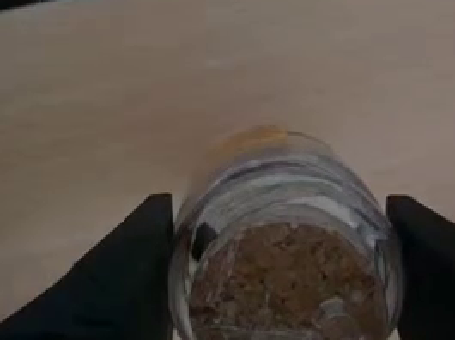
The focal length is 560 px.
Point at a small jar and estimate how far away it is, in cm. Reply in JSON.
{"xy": [284, 277], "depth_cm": 8.1}
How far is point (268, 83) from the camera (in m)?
0.166
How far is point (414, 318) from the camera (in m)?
0.086
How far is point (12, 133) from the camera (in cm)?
15.1
